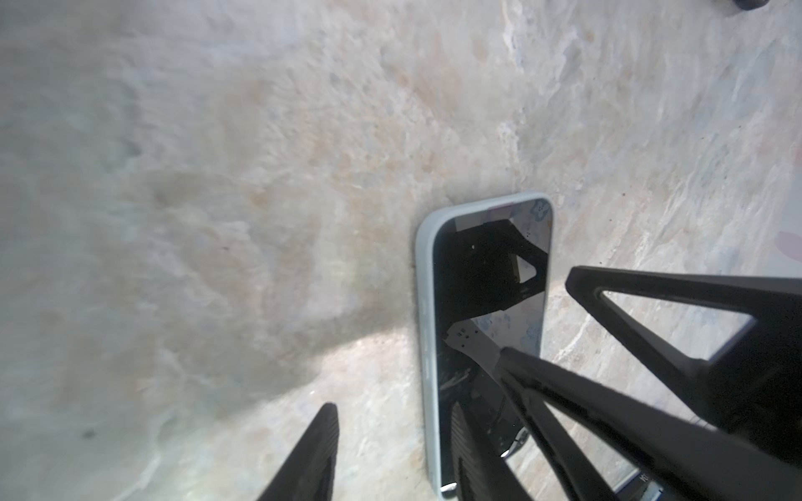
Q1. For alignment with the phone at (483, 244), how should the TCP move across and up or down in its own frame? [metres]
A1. The in-plane displacement from the gripper axis to the phone at (483, 244) amounts to 0.039 metres to the right and 0.039 metres up.

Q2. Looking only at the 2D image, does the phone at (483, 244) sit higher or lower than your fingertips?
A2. In the 2D image, the phone at (483, 244) appears higher than the fingertips.

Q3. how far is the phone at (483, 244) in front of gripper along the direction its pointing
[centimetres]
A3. Roughly 4.7 centimetres.

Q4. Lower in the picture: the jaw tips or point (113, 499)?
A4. Point (113, 499) is lower in the picture.

